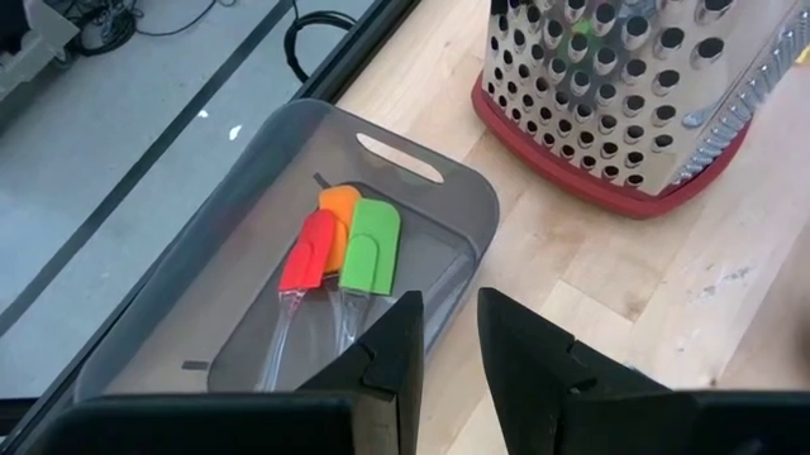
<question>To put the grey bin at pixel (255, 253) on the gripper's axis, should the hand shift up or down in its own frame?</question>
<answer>Go down.</answer>
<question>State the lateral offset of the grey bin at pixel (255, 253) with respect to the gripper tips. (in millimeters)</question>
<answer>Should be 118 millimeters left.</answer>
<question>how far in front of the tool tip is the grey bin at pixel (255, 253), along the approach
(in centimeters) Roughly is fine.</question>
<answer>About 17 centimeters, forward only.</answer>
